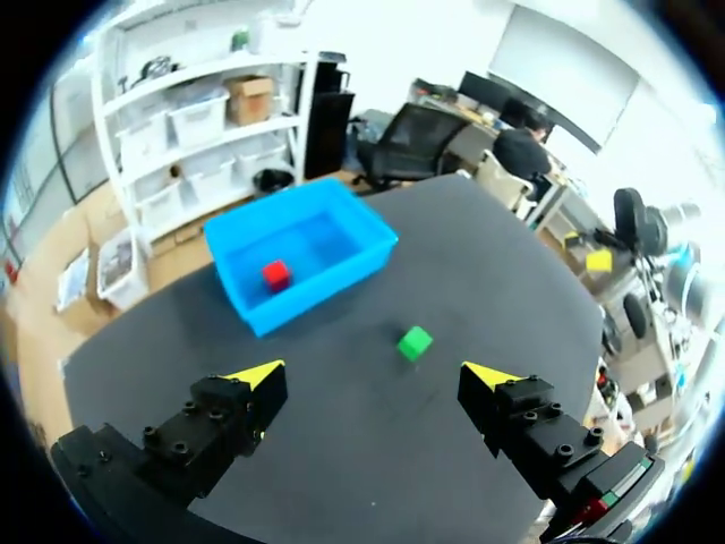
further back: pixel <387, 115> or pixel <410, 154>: pixel <387, 115>
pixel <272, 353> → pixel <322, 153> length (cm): 168
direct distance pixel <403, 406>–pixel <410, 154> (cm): 127
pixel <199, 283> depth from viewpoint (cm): 29
